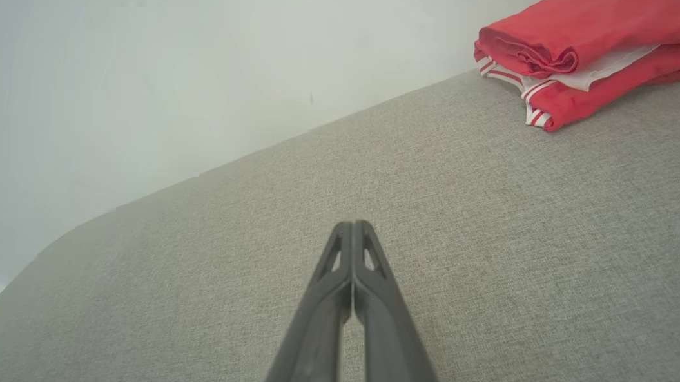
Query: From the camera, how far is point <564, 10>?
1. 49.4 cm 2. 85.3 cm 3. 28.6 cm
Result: 3.
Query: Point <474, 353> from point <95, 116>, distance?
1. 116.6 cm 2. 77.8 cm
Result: 2.
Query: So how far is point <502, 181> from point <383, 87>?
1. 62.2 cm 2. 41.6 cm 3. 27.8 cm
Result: 2.
